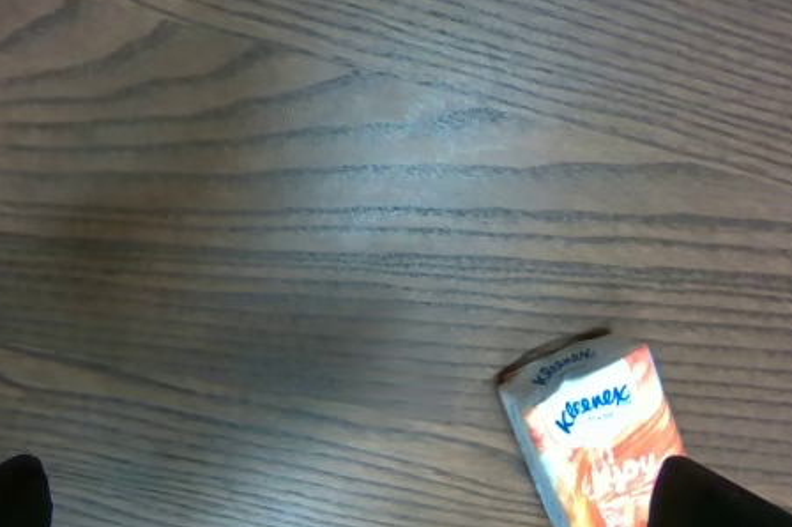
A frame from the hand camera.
How far from the tips of my gripper is the packet at pixel (x=578, y=388)? A rough figure will do.
14 centimeters.
